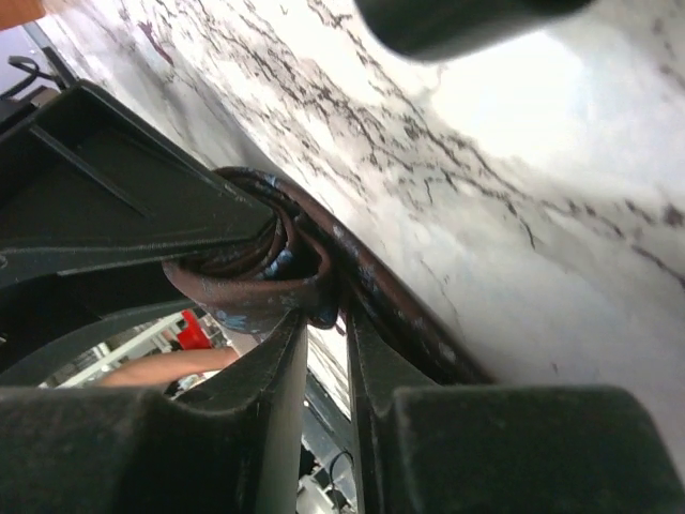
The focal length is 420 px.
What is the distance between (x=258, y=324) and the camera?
142mm

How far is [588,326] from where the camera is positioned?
2.87 inches

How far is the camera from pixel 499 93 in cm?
6.1

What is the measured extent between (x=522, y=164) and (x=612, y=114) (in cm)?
1.6

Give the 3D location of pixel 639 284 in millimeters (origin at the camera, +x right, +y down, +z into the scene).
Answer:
(43, 4, 61)

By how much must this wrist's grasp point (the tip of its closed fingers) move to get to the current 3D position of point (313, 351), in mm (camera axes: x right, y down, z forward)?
(-15, 41, 126)

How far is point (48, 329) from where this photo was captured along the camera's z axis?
0.523ft

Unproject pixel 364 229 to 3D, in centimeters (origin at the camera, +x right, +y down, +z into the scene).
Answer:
(0.5, -0.8, 11.9)

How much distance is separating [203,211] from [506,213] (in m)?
0.095

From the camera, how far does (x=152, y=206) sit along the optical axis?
0.134m

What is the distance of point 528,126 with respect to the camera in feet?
0.199

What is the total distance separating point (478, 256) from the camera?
86 millimetres

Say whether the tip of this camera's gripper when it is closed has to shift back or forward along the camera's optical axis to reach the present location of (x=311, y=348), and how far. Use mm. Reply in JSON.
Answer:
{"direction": "forward", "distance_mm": 122}

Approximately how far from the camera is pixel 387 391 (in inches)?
2.95

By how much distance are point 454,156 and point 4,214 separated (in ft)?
0.458

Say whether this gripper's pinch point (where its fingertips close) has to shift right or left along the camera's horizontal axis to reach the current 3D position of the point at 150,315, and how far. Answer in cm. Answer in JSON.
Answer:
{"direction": "left", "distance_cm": 7.2}

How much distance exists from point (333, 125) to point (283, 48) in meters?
0.022

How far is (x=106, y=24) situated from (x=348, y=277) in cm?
19.9

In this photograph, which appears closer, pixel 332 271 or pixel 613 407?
pixel 613 407

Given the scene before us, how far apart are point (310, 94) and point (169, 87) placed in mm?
125

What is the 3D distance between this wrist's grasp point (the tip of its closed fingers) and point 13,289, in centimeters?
11.8

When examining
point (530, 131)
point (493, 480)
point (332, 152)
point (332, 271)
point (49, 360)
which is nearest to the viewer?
point (493, 480)

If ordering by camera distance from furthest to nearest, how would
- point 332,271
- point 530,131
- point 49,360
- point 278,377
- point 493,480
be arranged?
point 49,360 > point 332,271 > point 278,377 > point 530,131 > point 493,480

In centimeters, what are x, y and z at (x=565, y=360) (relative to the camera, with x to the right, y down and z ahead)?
(4.4, 2.0, 8.3)

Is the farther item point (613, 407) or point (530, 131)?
point (530, 131)

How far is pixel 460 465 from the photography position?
3.0cm

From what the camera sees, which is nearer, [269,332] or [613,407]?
[613,407]
